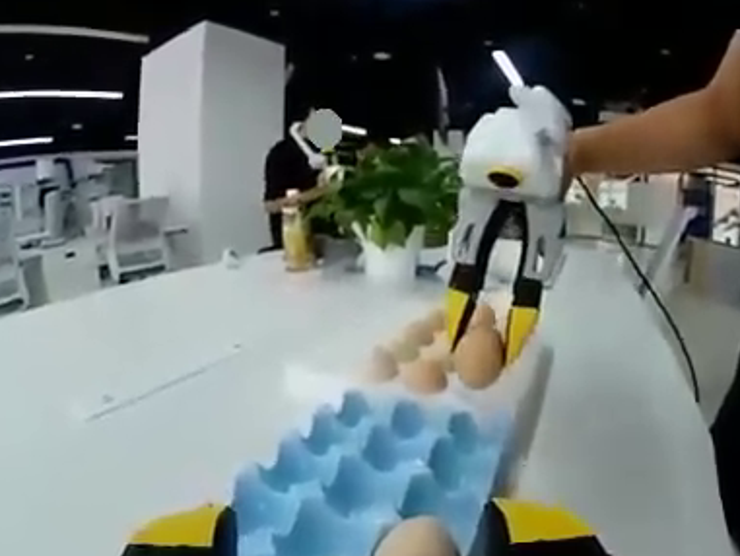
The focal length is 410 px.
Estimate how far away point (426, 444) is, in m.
0.276
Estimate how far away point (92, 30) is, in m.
2.473
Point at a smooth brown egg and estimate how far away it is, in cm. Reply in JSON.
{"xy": [381, 366], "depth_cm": 38.5}
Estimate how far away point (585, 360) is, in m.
0.490
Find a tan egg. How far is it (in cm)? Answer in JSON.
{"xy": [480, 352], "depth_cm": 29.6}
